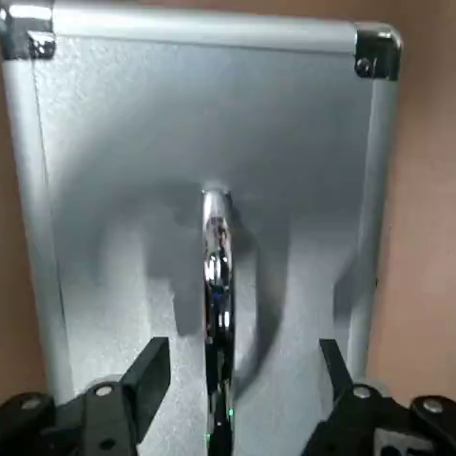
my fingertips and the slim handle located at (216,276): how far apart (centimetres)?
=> 4.8
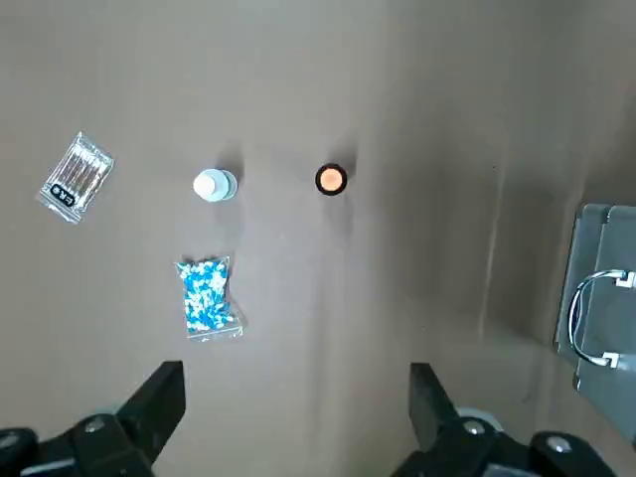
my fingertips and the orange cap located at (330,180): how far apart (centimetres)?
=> 37.6
